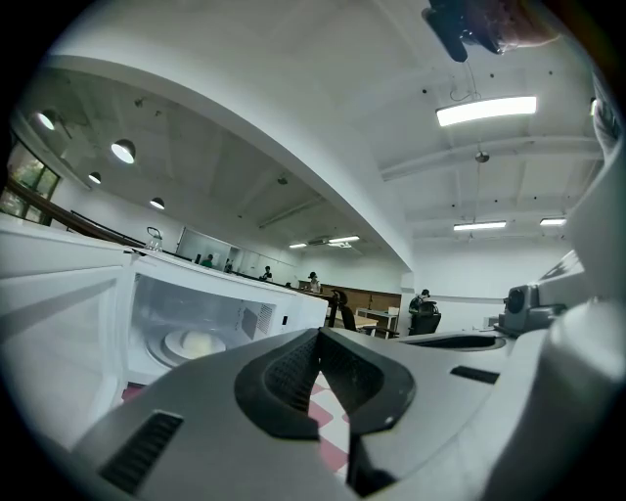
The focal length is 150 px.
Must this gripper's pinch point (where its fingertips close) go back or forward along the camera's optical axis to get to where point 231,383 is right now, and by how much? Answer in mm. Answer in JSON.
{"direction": "back", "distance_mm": 68}

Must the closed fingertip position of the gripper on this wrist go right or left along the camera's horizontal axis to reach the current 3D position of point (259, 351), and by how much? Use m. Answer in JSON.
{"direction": "left", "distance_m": 0.037}

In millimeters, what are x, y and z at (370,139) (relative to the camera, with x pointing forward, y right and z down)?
(2135, 983, -2032)

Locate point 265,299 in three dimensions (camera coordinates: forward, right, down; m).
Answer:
(0.305, -0.106, 0.099)

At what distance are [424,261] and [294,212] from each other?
4299 mm

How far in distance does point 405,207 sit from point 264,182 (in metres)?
3.716

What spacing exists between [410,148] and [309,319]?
314.2 cm

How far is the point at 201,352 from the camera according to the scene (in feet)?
0.845

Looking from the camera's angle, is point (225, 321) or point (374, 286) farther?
point (374, 286)

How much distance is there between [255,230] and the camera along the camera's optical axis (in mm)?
5700

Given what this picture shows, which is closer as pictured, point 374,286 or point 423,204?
point 423,204

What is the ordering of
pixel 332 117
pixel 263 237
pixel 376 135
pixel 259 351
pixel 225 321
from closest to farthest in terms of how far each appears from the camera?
pixel 259 351, pixel 225 321, pixel 332 117, pixel 376 135, pixel 263 237

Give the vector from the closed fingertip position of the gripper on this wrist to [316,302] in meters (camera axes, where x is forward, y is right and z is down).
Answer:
(0.256, -0.003, 0.070)

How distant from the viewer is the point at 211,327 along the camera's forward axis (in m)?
0.421

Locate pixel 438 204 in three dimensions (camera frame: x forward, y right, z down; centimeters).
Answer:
(287.6, 301.3, -120.3)

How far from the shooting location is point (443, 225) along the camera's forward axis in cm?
319.7

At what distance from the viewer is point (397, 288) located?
429.3cm

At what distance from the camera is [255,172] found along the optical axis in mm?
3221

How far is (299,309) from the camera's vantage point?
33.3 centimetres

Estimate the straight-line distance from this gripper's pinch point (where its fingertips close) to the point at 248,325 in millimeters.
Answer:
378

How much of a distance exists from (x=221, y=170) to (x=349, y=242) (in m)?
4.546

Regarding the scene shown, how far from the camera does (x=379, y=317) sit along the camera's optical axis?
14.313ft

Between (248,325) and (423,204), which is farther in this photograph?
(423,204)

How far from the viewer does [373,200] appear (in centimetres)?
231.9

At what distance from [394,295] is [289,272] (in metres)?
4.081

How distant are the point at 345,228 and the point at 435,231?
2.833 metres

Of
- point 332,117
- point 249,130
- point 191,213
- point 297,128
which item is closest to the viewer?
point 249,130
